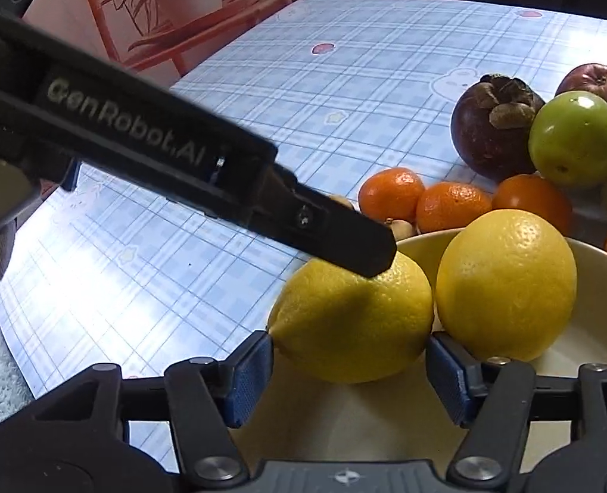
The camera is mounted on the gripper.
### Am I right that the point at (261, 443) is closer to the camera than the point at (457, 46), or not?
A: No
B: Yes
B

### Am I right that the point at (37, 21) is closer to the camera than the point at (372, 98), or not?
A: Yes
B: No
B

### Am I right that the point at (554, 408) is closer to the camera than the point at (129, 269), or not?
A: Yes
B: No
A

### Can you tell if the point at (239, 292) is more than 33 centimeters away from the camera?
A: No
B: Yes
A

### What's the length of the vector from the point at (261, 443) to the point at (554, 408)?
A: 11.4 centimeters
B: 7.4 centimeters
A

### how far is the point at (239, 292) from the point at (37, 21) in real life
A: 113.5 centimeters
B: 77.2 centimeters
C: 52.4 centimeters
B

